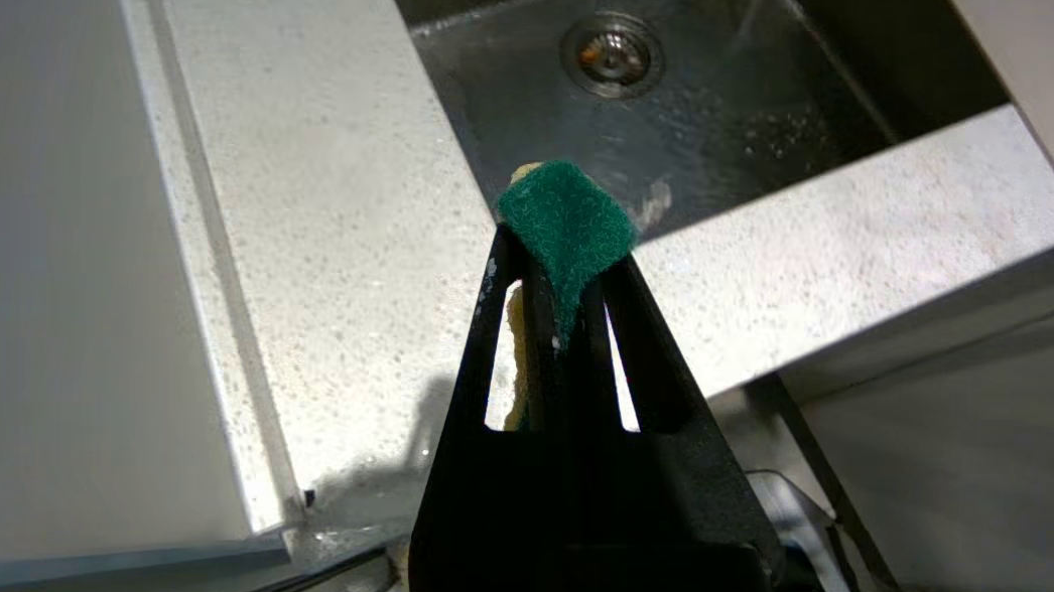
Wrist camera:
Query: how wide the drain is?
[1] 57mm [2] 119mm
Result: [2]
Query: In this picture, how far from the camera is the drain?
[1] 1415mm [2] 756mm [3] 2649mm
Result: [2]
